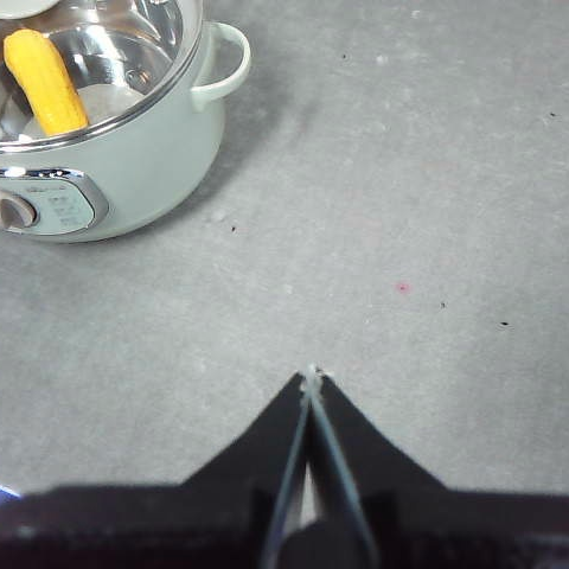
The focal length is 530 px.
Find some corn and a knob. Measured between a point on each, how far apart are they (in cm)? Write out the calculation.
Corn: at (33, 58), depth ~ 43.2 cm
Knob: at (10, 212), depth ~ 37.5 cm
Offset across the image ~ 13.3 cm
Depth offset = 43.2 - 37.5 = 5.7 cm
Total distance = sqrt(offset across the image**2 + depth offset**2) = sqrt(13.3**2 + 5.7**2) = 14.5 cm
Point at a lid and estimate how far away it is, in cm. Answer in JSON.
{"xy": [125, 50], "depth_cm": 49.7}
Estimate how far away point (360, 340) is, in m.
0.440
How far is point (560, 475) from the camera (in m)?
0.403
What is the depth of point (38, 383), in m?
0.413
